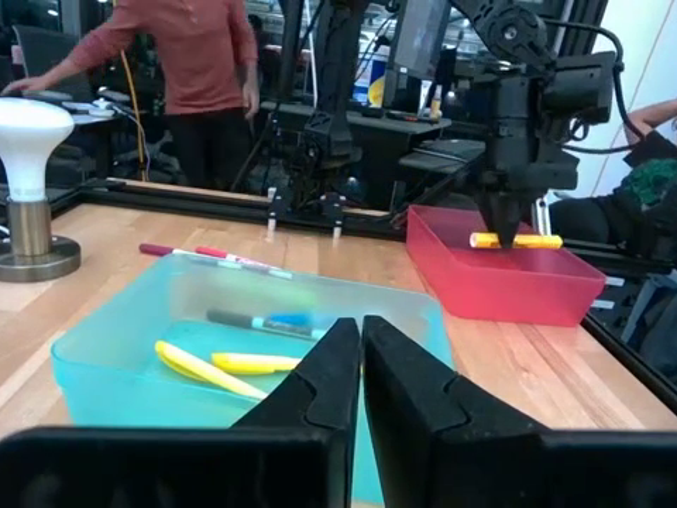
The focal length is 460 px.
1. Depth ordering question: the marker near (540, 242) in front of the point at (373, 237) relative to the camera?
Options: No | Yes
Yes
2. At what distance from the camera does the point at (406, 229) appear?
Options: 774 mm | 379 mm | 185 mm
774 mm
3. In this image, is the point at (11, 390) over 200 mm away from the camera?
Options: Yes | No
Yes
4. Find out if the point at (316, 247) is farther than 1600 mm from the camera
Options: Yes | No
No
5. What is the depth value of the point at (175, 409)?
Options: 257 mm | 418 mm
257 mm
